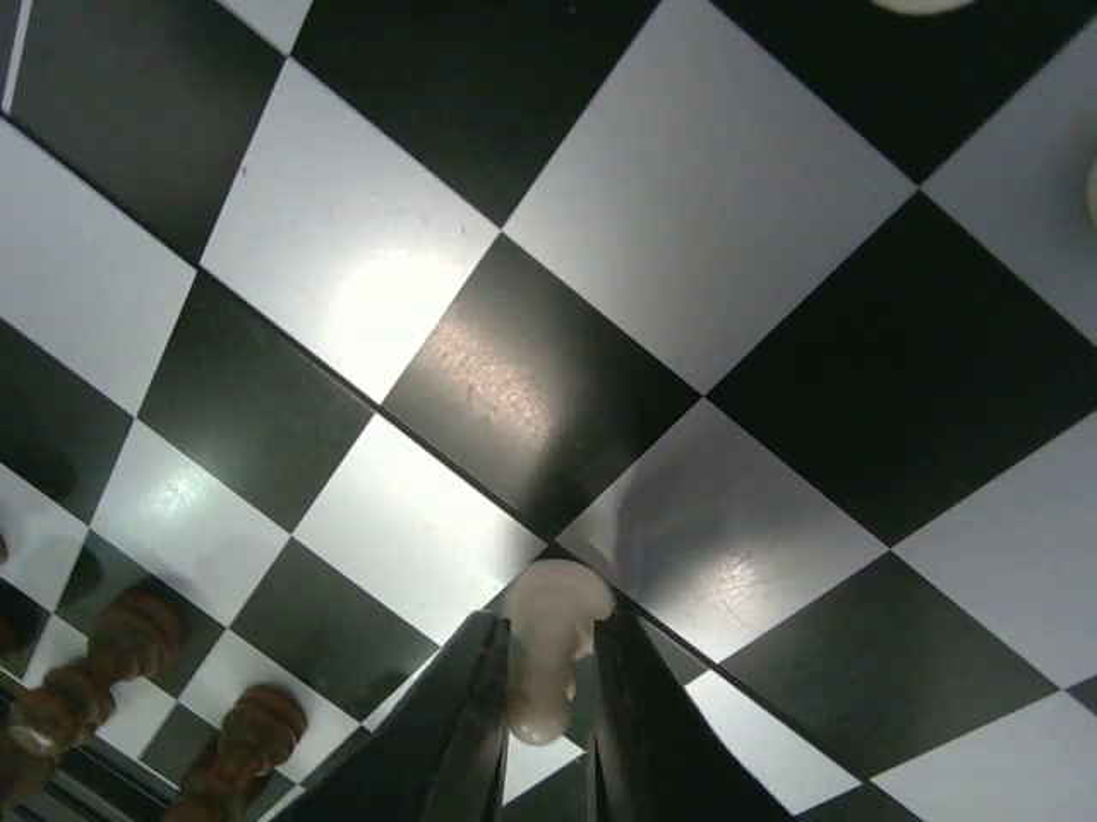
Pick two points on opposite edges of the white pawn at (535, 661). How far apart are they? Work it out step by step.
Physical span ≈ 2.4 cm
Opposite edges: (510, 728), (574, 562)
Span in pixels = √((574 - 510)² + (728 - 562)²) = 178 px
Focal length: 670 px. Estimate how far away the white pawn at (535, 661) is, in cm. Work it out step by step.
Distance from the camera = focal length · physical span / span in pixels = 670 · 2.4 / 178 = 9.0 cm
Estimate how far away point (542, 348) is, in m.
0.09
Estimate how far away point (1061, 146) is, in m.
0.06
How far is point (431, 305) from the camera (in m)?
0.09
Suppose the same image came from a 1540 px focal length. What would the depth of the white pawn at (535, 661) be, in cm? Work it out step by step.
Distance from the camera = focal length · physical span / span in pixels = 1540 · 2.4 / 178 = 20.8 cm
